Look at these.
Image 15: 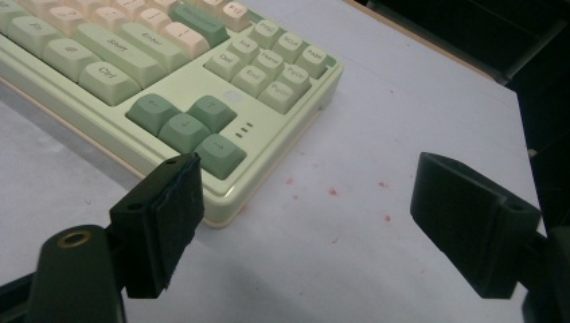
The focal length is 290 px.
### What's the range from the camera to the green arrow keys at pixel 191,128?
The green arrow keys at pixel 191,128 sits about 135 mm away.

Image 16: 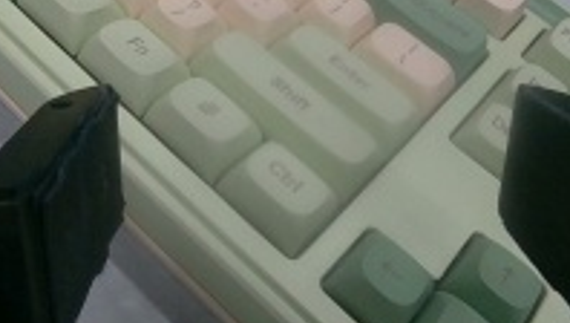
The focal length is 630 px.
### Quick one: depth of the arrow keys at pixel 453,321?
The camera is 128 mm from the arrow keys at pixel 453,321.

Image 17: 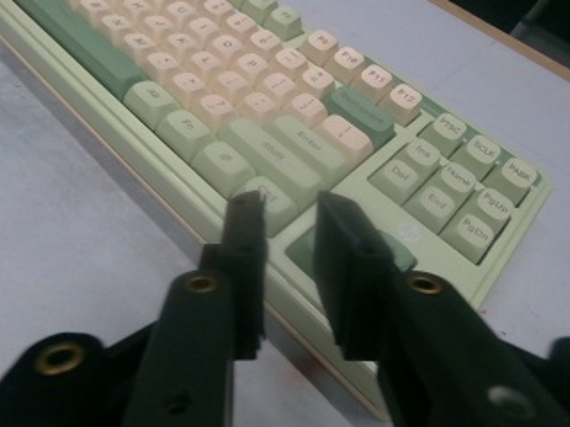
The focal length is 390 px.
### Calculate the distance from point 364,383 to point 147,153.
Close to 119 mm.

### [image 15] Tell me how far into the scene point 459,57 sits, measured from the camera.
The camera is 1450 mm from point 459,57.

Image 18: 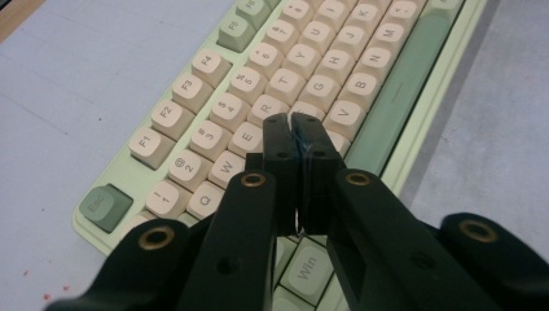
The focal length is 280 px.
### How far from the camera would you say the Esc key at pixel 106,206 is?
Looks like 136 mm.

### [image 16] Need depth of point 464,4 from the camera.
I'd estimate 192 mm.

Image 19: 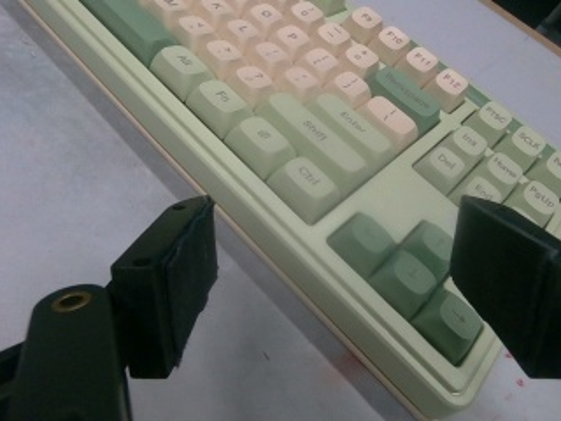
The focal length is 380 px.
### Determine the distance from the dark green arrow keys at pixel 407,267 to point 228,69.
Best guess: 106 mm.

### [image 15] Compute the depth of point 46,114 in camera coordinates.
Maybe 149 mm.

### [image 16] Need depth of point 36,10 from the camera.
Approximately 149 mm.

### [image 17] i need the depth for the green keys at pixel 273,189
Roughly 153 mm.

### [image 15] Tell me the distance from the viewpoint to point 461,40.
1414 mm from the camera.

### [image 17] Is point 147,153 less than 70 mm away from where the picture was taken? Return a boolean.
false

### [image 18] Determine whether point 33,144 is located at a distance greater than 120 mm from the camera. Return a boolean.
true

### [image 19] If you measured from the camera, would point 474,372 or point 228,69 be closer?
Point 474,372 is the nearer one.

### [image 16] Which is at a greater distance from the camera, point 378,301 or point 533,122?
Point 378,301 lies farther out.

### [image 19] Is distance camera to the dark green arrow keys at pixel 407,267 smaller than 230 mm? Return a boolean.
true

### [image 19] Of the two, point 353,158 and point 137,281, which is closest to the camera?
Point 137,281.

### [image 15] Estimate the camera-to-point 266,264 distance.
Looks like 137 mm.

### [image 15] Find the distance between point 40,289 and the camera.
It's about 49 mm away.

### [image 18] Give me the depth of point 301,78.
Roughly 154 mm.

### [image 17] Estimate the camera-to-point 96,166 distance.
Roughly 171 mm.

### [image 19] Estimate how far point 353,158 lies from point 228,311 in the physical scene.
My estimate is 72 mm.

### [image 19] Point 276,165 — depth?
It's about 139 mm away.

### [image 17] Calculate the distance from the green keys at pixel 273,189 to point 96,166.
Approximately 84 mm.

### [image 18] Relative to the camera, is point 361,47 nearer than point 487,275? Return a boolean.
false

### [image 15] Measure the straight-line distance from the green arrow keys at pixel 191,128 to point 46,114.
Close to 82 mm.

